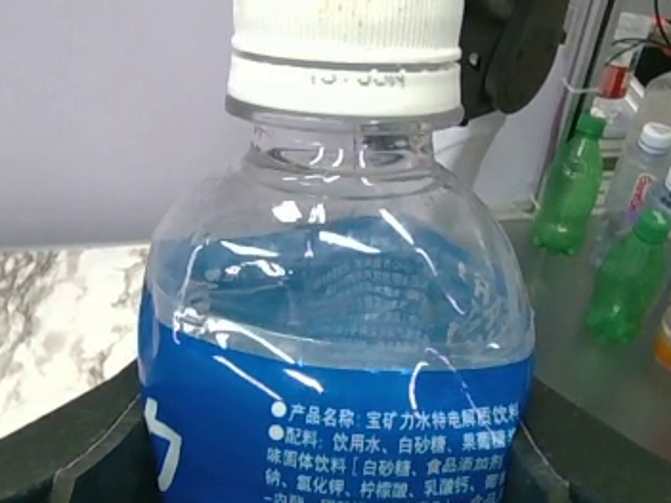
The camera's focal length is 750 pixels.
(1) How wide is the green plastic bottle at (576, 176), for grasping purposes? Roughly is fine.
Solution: Approx. 6cm.
